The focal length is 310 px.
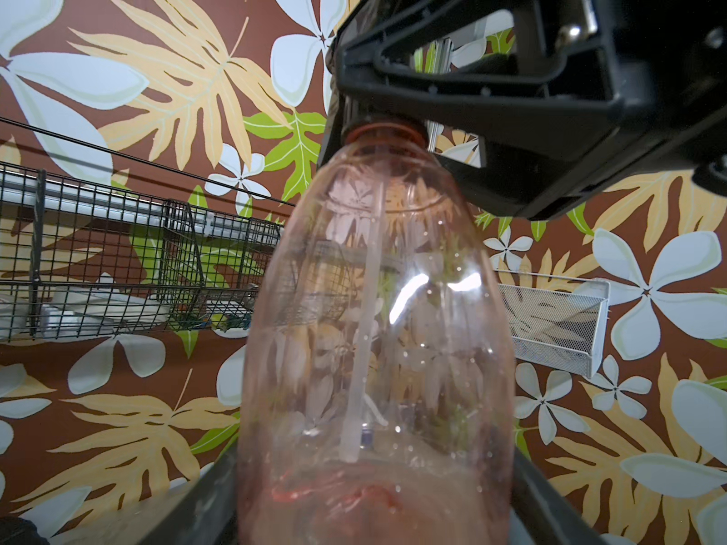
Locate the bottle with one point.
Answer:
(376,330)

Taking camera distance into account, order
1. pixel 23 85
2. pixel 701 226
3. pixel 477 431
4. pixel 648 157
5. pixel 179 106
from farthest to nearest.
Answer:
pixel 701 226 > pixel 179 106 > pixel 23 85 > pixel 648 157 > pixel 477 431

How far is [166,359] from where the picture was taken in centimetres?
46.4

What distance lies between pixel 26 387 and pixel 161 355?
13.1cm

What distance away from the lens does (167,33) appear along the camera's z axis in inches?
15.23

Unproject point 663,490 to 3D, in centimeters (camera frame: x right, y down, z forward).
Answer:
(49.7, 33.8, 49.2)

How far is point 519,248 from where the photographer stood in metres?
0.658

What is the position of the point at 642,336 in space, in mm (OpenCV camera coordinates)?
(483, 104, 514)

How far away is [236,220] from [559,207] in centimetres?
43.1

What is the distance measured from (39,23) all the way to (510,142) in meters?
0.473

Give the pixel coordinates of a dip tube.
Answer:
(361, 359)

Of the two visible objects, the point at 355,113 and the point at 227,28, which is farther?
the point at 227,28

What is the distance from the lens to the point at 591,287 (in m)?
0.566

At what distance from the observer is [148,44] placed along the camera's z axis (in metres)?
0.377

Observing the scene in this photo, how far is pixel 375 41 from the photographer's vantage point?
0.328ft

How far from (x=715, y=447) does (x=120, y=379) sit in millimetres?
879

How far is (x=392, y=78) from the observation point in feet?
0.321

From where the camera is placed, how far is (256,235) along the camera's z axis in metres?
0.491

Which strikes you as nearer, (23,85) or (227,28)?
(23,85)
